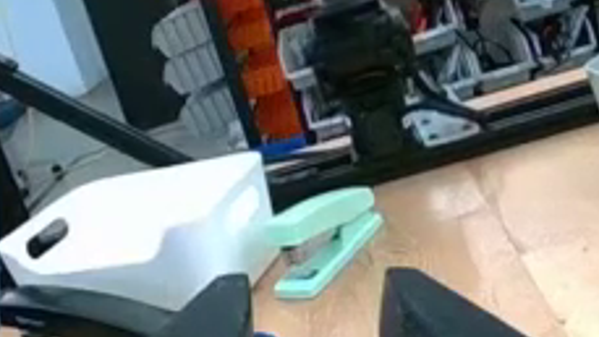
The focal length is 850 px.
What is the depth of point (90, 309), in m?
0.596
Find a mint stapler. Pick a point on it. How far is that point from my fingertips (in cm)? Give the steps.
Where the fingertips would meet: pixel (314, 304), depth ≈ 10.9 cm
Mint stapler: pixel (323, 231), depth ≈ 61.2 cm
Ahead = object depth − fingertip depth = 61.2 − 10.9 = 50.3 cm
Right of the fingertips ≈ 5.5 cm
Down from the fingertips ≈ 3.3 cm
Distance = √(ahead² + right² + down²) = √(50.3² + 5.5² + 3.3²) = 50.7 cm
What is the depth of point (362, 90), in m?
0.743
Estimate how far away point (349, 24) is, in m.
0.717
